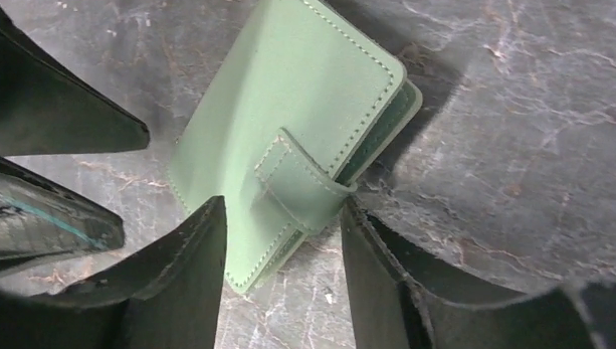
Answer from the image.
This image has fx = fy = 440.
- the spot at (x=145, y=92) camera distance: 229 mm.
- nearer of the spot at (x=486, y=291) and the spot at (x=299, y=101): The spot at (x=486, y=291).
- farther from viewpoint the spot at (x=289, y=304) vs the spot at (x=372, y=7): The spot at (x=289, y=304).
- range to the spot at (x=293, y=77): 147 mm.
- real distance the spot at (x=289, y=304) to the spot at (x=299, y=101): 89 mm.
